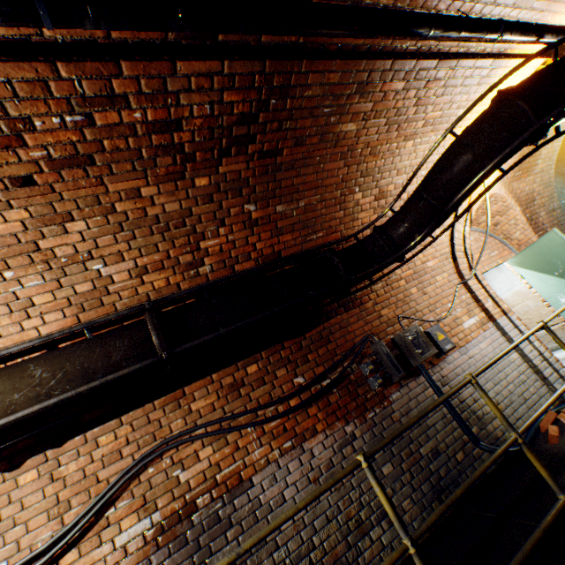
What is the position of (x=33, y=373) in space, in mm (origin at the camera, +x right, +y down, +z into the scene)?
(-1825, 671, 2074)

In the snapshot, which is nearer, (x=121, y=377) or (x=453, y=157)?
(x=121, y=377)

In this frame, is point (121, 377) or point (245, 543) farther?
point (121, 377)

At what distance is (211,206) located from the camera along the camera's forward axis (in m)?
2.85

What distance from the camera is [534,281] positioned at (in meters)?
5.45

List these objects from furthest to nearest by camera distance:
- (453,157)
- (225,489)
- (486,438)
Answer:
(486,438) → (225,489) → (453,157)

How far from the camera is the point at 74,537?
244cm

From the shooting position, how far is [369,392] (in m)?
3.62

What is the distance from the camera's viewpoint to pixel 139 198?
8.07ft

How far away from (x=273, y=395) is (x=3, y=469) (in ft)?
8.18

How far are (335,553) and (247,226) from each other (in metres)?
3.42

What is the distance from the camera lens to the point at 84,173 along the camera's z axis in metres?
2.01

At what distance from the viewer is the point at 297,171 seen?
123 inches

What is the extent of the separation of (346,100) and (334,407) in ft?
10.8

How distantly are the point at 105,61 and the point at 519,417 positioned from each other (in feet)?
18.8

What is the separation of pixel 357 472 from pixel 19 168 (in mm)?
4017

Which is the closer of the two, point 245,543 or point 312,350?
point 245,543

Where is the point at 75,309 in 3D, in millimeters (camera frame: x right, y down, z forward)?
(-1916, 249, 2615)

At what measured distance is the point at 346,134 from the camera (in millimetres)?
2953

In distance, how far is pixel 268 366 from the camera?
3.43 metres

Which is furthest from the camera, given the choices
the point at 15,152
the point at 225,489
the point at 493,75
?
the point at 493,75

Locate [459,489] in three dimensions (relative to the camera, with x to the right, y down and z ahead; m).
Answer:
(1.23, 1.44, 1.96)

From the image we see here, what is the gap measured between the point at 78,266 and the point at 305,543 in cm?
337
